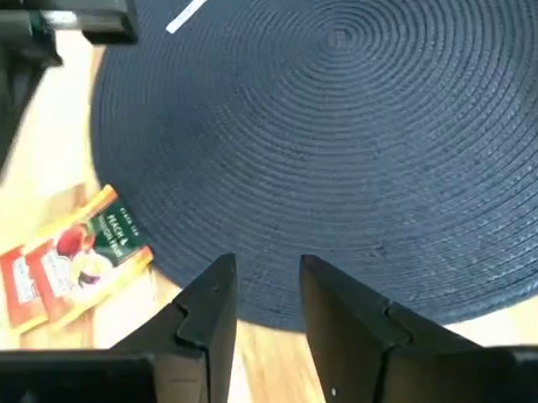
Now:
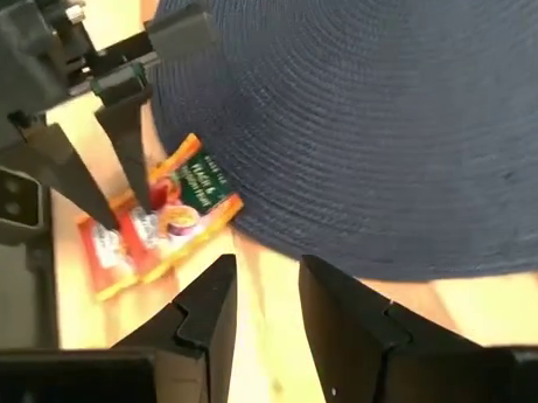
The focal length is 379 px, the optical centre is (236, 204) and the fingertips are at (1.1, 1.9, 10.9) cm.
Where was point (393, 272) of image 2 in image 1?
[280, 321]
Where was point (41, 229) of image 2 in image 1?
out of view
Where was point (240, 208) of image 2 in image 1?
[150, 260]
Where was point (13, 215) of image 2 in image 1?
out of view
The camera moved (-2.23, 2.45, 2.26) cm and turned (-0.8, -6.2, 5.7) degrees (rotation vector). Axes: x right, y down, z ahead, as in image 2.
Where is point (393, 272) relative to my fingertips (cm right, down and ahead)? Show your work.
In image 1: (280, 321)
Lens distortion: small
Without the rotation = (280, 321) rotated by (0.8, 6.2, -5.7) degrees = (333, 310)
Disparity in x = 333 - 393 = -60 px
Pixels from centre = 333 - 236 = 97 px
Depth = (focal length * move right - pixels from centre * move ahead) / disparity = (379 * (-2.23) - 97 * 2.26) / (-60) = (-845.17 - 219.22) / (-60) = -1064.39 / (-60) = 17.7 cm
Right of the camera = (x - centre x) * depth / focal length = (393 - 236) * 17.7 / 379 = 7.3 cm
Down from the camera = (y - centre y) * depth / focal length = (272 - 204) * 17.7 / 379 = 3.2 cm
From the fingertips = (right, down, depth) - fingertips = (7.3, 3.2, 17.7) - (1.1, 1.9, 10.9) = (6.2, 1.3, 6.8) cm
Is that point where the fingertips would close? no
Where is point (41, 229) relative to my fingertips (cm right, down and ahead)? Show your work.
In image 1: out of view, so can't triangulate
Depth by eye: about 26.6 cm
Right of the camera = (x - centre x) * depth / focal length = (41 - 236) * 26.6 / 379 = -13.7 cm
Down from the camera = (y - centre y) * depth / focal length = (229 - 204) * 26.6 / 379 = 1.8 cm
From the fingertips = (right, down, depth) - fingertips = (-13.7, 1.8, 26.6) - (1.1, 1.9, 10.9) = (-14.8, -0.1, 15.7) cm
Is that point where the fingertips would close? no
